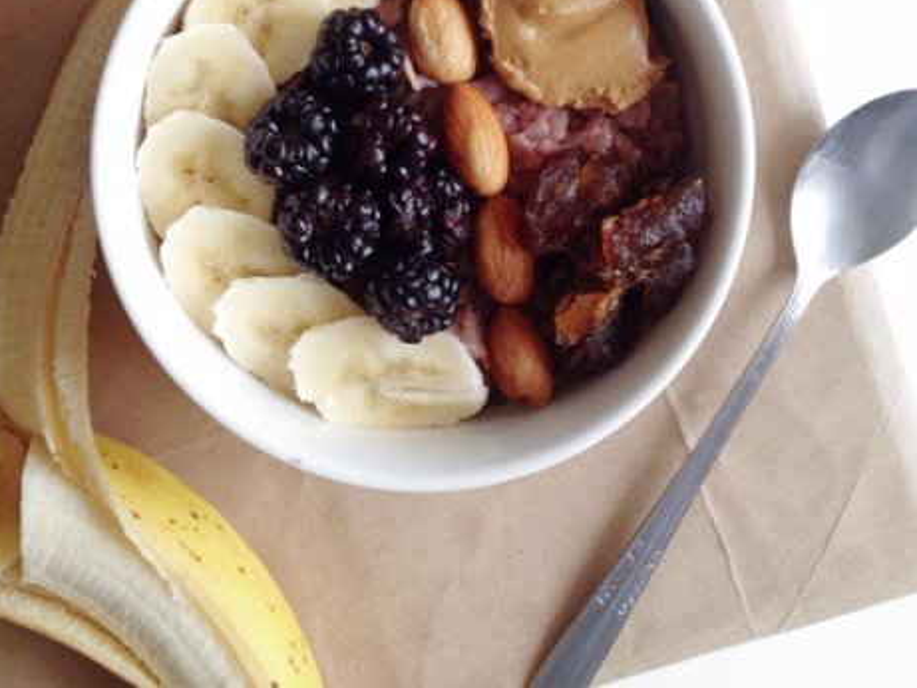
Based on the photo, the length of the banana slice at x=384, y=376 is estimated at 4.0 cm.
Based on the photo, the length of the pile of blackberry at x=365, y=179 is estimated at 6.4 cm.
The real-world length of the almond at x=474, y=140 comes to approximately 2.3 cm.
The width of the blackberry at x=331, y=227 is 2.0 cm.
